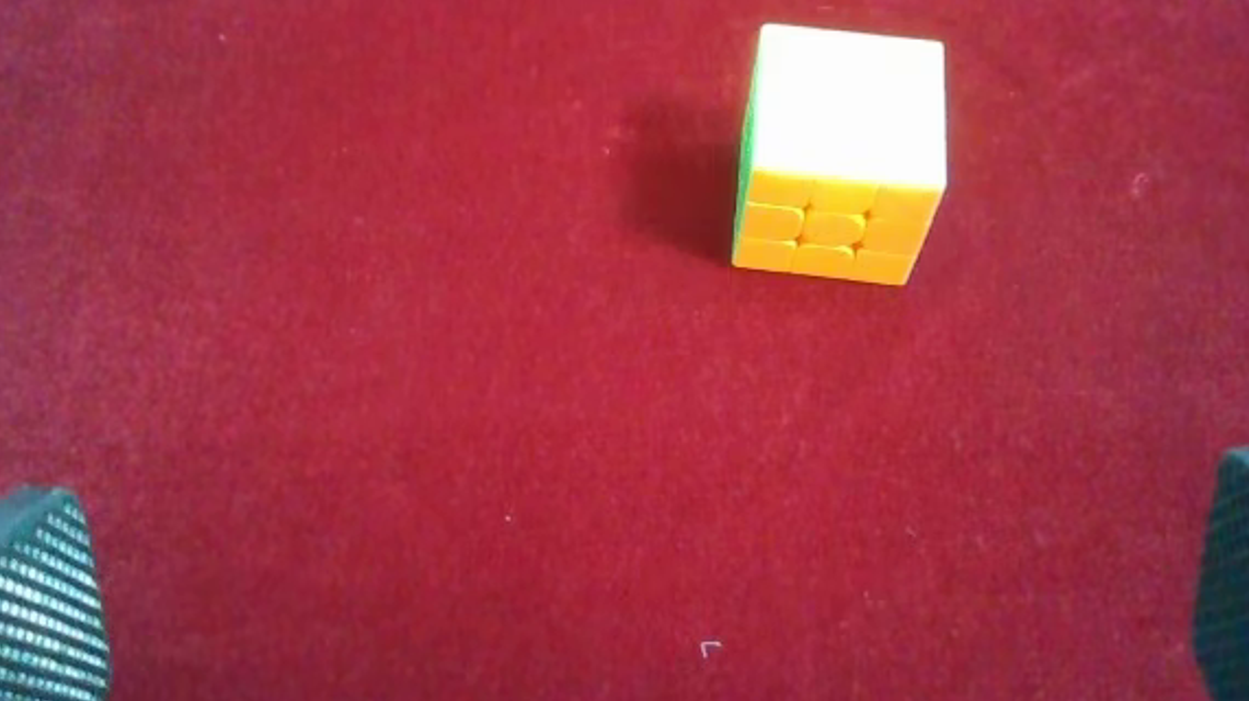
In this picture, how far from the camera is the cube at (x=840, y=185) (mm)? Approx. 384 mm.
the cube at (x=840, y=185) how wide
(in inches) Approx. 2.3 in.
